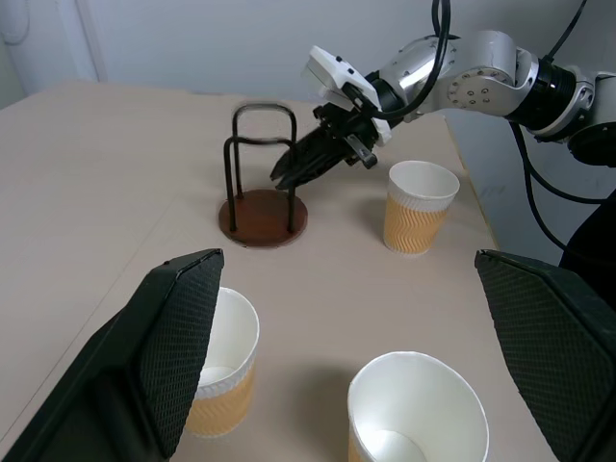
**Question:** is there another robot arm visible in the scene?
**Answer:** yes, at the upper right

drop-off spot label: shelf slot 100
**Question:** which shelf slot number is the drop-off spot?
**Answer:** slot 100

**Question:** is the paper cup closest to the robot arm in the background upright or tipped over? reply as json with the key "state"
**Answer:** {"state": "upright"}

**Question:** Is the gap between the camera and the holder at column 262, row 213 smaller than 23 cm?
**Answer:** no

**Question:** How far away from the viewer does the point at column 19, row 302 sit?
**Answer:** ~34.6 cm

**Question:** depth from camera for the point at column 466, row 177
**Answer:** ~54.9 cm

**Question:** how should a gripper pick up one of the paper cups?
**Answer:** squeeze it gently around the sides so the paper doesn't crush.

